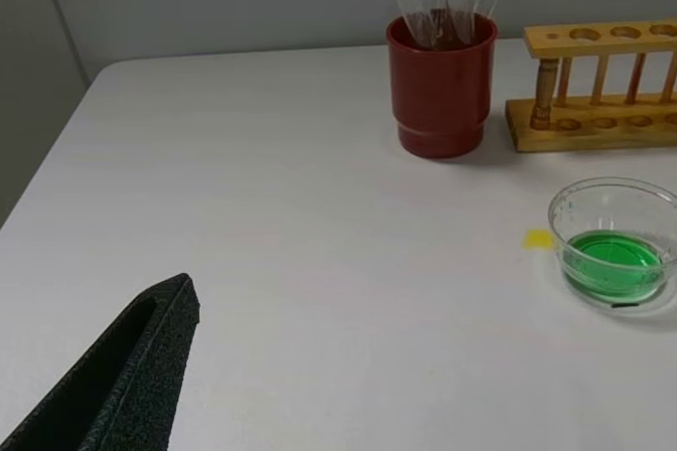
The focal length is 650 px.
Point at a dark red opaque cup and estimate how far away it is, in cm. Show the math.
Location: (441, 80)
Edge pixels: (391, 88), (490, 85)
Apparent size = sqrt((490 - 391)^2 + (88 - 85)^2) = 99 px
Actual size: about 7.4 cm
Distance = focal length * actual size / apparent size = 650 * 7.4 / 99 = 48.6 cm
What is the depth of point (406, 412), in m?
0.342
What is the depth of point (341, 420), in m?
0.341
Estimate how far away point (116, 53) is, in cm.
67.9
